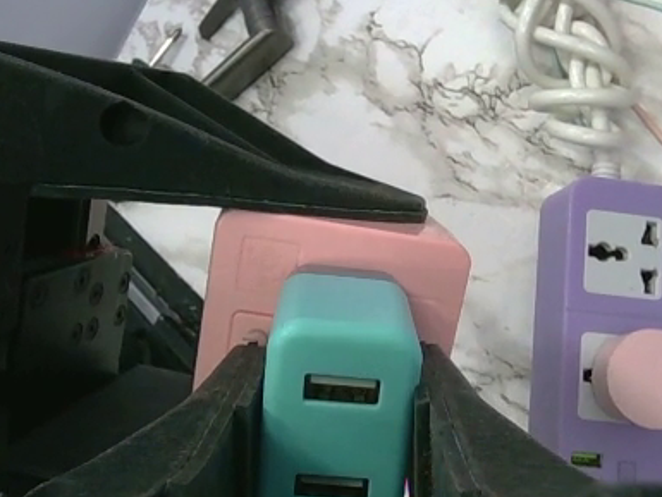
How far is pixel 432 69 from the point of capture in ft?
1.31

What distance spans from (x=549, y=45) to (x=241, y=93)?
0.25 meters

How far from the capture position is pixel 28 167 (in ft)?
0.38

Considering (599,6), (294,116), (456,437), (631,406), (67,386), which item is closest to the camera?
(456,437)

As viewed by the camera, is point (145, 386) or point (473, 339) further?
point (473, 339)

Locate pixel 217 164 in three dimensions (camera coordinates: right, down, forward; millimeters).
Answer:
(-23, -17, 140)

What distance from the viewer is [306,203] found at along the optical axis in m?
0.15

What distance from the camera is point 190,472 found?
0.265 ft

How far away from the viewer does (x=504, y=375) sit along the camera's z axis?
32.6 centimetres

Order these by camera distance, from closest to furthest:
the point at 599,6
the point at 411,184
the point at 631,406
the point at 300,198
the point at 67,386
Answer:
the point at 300,198
the point at 67,386
the point at 631,406
the point at 599,6
the point at 411,184

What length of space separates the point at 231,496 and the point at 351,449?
0.073ft

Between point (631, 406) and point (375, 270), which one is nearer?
point (375, 270)

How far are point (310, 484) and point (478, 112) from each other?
29.5cm

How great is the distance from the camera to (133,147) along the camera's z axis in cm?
13.0

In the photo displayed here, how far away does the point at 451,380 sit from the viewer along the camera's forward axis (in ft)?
0.38

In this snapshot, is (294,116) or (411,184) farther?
(294,116)

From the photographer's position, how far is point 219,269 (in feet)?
0.49

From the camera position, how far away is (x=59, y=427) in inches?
6.65

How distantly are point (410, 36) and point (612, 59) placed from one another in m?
0.14

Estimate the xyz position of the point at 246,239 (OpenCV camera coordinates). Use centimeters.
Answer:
(-1.8, -0.2, 14.9)

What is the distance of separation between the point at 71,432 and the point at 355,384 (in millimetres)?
89

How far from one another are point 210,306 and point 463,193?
239mm

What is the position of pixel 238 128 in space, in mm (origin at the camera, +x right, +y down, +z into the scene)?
(-24, -32, 181)
